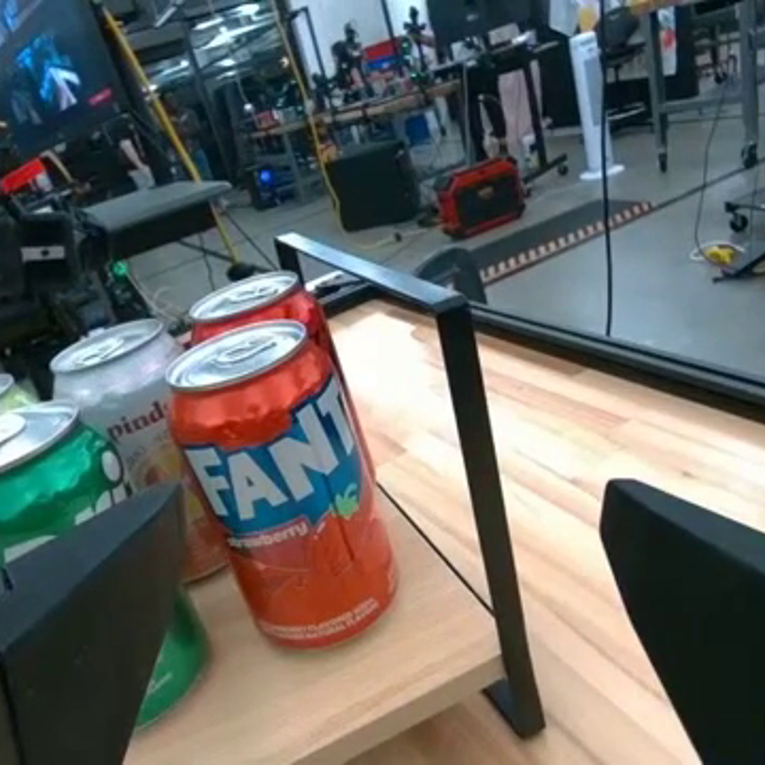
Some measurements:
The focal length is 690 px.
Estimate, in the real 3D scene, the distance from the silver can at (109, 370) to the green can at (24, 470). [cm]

9.1 cm.

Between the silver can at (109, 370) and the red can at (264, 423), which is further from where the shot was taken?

The silver can.

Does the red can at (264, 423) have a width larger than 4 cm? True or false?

True.

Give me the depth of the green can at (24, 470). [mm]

222 mm.

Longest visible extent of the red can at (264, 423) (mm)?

129 mm.

